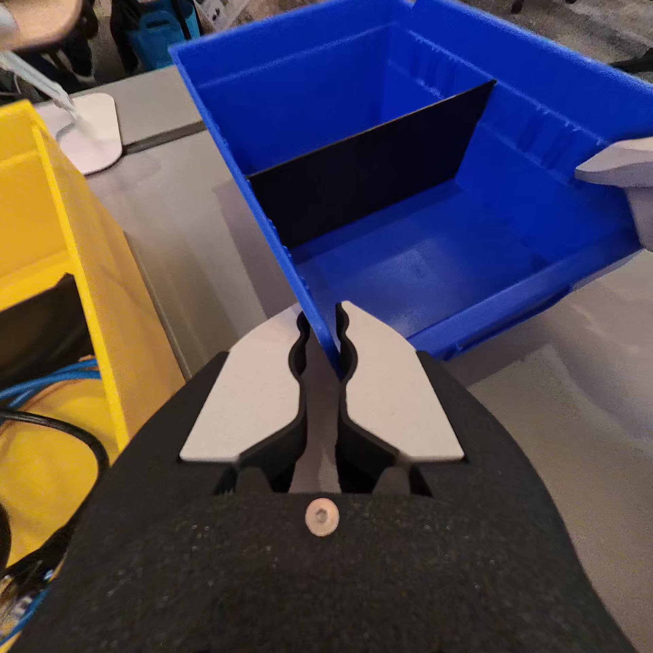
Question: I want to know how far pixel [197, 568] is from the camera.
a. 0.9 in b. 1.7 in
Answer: b

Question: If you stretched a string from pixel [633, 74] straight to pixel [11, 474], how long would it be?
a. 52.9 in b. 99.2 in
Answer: b

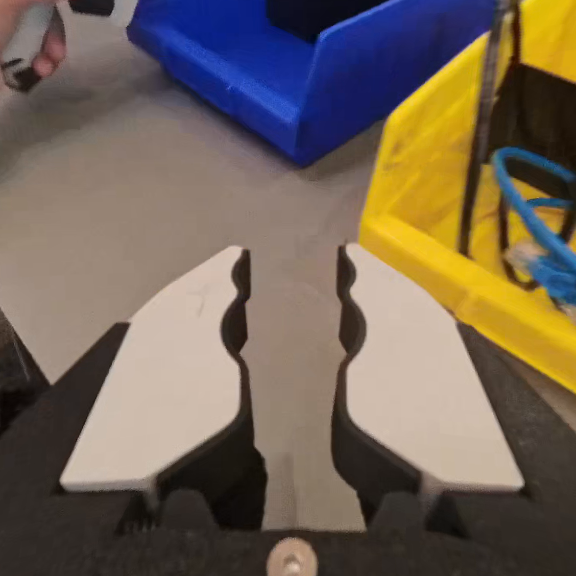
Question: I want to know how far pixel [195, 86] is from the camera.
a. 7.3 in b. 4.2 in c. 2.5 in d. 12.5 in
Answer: d

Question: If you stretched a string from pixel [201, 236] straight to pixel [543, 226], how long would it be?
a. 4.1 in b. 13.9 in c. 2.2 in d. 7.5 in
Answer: d

